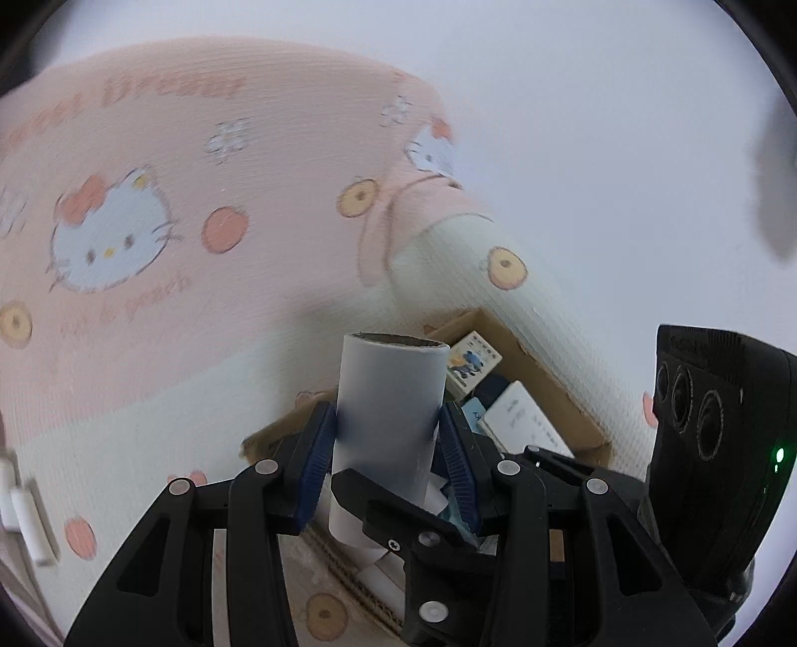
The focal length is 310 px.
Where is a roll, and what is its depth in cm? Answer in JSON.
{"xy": [391, 387], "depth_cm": 10.9}
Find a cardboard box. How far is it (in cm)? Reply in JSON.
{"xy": [582, 434], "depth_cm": 30.0}
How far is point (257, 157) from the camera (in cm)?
32.8
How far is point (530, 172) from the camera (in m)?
0.418
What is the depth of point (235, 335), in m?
0.420
